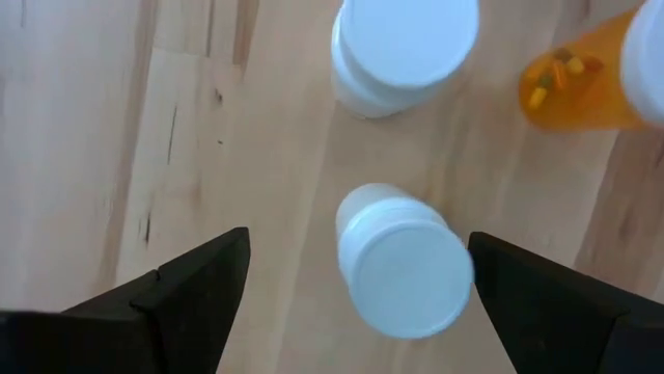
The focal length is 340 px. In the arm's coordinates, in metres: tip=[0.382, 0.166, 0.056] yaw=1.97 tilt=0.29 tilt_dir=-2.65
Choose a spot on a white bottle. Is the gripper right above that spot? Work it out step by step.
White bottle: at (404, 264)
Spot straight below the gripper: (365, 249)
Gap right in the image ≈ 0.010 m
Gap up in the image ≈ -0.001 m
Image right, in the arm's axes = (cos(yaw), sin(yaw)) = (cos(1.97), sin(1.97)) = (-0.389, 0.921)
Image up, in the arm's axes = (-sin(yaw), cos(yaw)) = (-0.921, -0.389)
Move = gap right × image right + gap up × image up = 0.010 × (-0.389, 0.921) + (-0.001) × (-0.921, -0.389) = (-0.003, 0.010) m
Target = tip + move = (0.382, 0.166) + (-0.003, 0.010) = (0.379, 0.176) m
Distance to move = √((-0.003)² + 0.010²) = 0.010 m
Lined up (within 0.02 m)? 0.010 < 0.02, so yes
